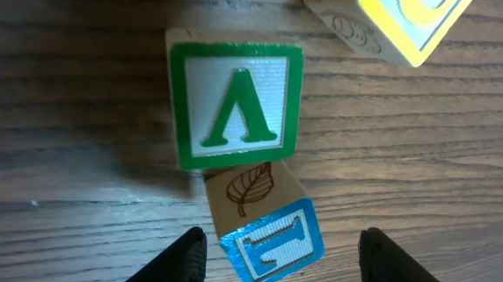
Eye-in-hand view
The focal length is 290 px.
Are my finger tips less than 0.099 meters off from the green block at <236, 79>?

Yes.

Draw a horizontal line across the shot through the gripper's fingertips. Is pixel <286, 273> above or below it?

Below.

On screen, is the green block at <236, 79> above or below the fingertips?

Above.

